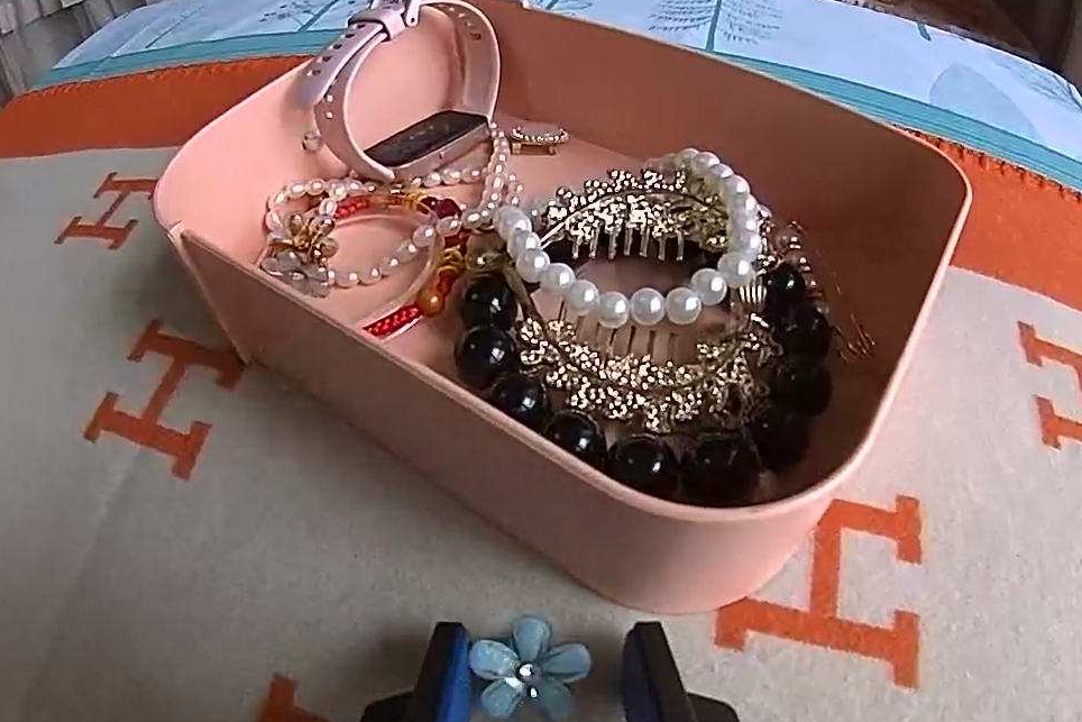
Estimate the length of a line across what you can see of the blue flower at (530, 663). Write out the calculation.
Actual size ≈ 1.6 cm
Edge pixels: (527, 702), (534, 617)
Size in pixels = √((534 − 527)² + (702 − 617)²) = 85 px
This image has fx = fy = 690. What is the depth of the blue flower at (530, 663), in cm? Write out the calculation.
Distance = focal length × actual size / size in pixels = 690 × 1.6 / 85 = 13.0 cm
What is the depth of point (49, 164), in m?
0.251
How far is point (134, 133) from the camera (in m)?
0.251
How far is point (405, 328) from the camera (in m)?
0.168
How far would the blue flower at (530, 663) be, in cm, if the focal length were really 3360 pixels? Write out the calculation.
Distance = focal length × actual size / size in pixels = 3360 × 1.6 / 85 = 63.2 cm
